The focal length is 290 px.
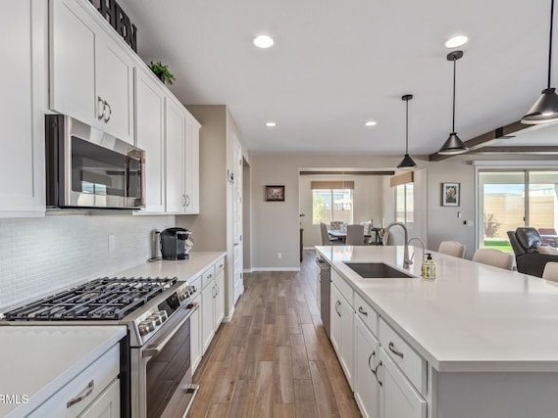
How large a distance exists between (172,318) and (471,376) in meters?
1.31

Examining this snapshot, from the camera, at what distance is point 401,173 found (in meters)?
7.85

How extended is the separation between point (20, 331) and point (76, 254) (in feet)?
2.33

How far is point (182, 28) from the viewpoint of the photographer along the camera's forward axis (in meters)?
1.99

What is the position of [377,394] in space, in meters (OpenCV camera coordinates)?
(0.49, 0.93, 1.47)

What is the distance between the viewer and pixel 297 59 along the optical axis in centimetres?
238

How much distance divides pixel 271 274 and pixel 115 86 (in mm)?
4894

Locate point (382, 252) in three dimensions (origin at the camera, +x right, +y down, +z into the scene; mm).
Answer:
(1168, 486, 3301)

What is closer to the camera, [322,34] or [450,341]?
[450,341]

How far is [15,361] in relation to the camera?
2.88 ft

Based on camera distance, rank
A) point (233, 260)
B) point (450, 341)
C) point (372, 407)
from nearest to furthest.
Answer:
1. point (450, 341)
2. point (372, 407)
3. point (233, 260)

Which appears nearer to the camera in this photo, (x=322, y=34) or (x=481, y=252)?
(x=322, y=34)

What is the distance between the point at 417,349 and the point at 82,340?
3.91ft

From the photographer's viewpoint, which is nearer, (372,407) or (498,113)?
(372,407)

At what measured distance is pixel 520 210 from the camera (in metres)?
6.57

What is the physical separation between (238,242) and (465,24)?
3.51 meters

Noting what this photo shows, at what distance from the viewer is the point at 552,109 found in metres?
1.81

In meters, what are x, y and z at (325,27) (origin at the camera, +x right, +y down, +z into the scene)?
(0.31, -1.23, 1.97)

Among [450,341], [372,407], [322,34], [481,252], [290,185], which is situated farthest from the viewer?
[290,185]

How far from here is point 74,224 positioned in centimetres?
171

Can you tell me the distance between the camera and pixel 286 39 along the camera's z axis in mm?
2103

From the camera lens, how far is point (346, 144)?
5.61 metres

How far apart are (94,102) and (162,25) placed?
0.93 metres
